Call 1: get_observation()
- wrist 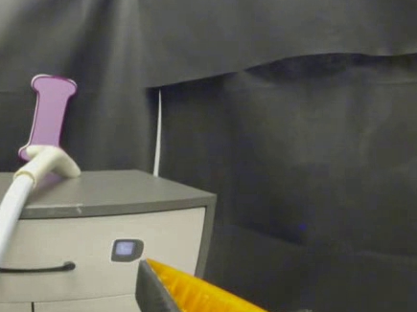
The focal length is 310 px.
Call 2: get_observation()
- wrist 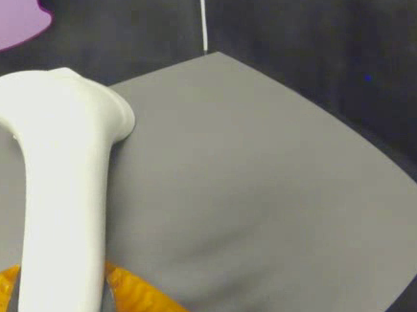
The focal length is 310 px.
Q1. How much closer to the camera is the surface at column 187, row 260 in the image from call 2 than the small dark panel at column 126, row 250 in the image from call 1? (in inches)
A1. 9.4

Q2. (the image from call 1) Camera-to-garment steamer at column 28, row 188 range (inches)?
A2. 12.7

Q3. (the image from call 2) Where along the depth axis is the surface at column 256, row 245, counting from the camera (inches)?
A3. 6.6

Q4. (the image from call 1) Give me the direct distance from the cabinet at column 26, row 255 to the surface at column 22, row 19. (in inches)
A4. 31.7

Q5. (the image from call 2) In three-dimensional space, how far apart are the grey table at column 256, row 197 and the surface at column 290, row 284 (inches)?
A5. 2.7

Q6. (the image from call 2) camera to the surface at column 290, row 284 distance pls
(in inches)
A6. 5.9

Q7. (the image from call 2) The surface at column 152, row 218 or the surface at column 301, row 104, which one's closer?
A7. surface at column 152, row 218

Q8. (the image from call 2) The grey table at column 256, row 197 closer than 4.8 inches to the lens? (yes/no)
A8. No.

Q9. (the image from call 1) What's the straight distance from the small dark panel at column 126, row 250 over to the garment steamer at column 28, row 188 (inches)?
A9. 6.5

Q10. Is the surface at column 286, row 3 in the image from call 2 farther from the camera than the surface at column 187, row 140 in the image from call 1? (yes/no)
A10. No.

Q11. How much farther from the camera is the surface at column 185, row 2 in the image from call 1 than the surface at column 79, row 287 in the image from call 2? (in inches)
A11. 27.3

